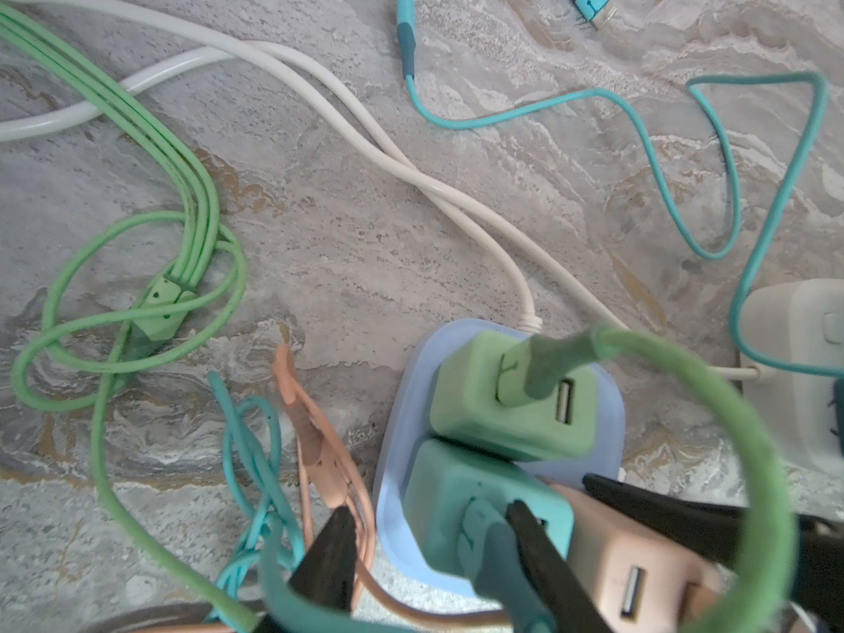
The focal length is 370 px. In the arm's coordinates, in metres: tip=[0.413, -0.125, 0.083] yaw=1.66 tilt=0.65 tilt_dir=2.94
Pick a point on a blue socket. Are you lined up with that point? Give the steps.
Blue socket: at (396, 432)
Where the gripper would land, going straight down: (409, 497)
Error right in the image ≈ -0.002 m
Error up in the image ≈ 0.016 m
Image right, in the arm's axes = (cos(yaw), sin(yaw)) = (cos(1.66), sin(1.66)) = (-0.089, 0.996)
Image up, in the arm's axes = (-sin(yaw), cos(yaw)) = (-0.996, -0.089)
Move = error right × image right + error up × image up = -0.002 × (-0.089, 0.996) + 0.016 × (-0.996, -0.089) = (-0.016, -0.003) m
Target = tip + move = (0.413, -0.125) + (-0.016, -0.003) = (0.397, -0.128) m
Length of the move = √((-0.016)² + (-0.003)²) = 0.016 m
Lined up (within 0.02 m)? 0.016 < 0.02, so yes
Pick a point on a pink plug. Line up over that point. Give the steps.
Pink plug: at (641, 578)
Where the gripper would land, going straight down: (409, 497)
Error right in the image ≈ 0.056 m
Error up in the image ≈ -0.014 m
Image right, in the arm's axes = (cos(yaw), sin(yaw)) = (cos(1.66), sin(1.66)) = (-0.089, 0.996)
Image up, in the arm's axes = (-sin(yaw), cos(yaw)) = (-0.996, -0.089)
Move = error right × image right + error up × image up = 0.056 × (-0.089, 0.996) + (-0.014) × (-0.996, -0.089) = (0.009, 0.057) m
Target = tip + move = (0.413, -0.125) + (0.009, 0.057) = (0.422, -0.068) m
Length of the move = √(0.009² + 0.057²) = 0.058 m
Lined up already (within 0.02 m)? 0.058 ≥ 0.02, so no
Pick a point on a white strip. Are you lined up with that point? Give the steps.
White strip: at (802, 332)
Where the gripper would land, going straight down: (409, 497)
Error right in the image ≈ 0.212 m
Error up in the image ≈ 0.055 m
Image right, in the arm's axes = (cos(yaw), sin(yaw)) = (cos(1.66), sin(1.66)) = (-0.089, 0.996)
Image up, in the arm's axes = (-sin(yaw), cos(yaw)) = (-0.996, -0.089)
Move = error right × image right + error up × image up = 0.212 × (-0.089, 0.996) + 0.055 × (-0.996, -0.089) = (-0.074, 0.206) m
Target = tip + move = (0.413, -0.125) + (-0.074, 0.206) = (0.339, 0.081) m
Length of the move = √((-0.074)² + 0.206²) = 0.219 m
Lined up (within 0.02 m)? 0.219 ≥ 0.02, so no
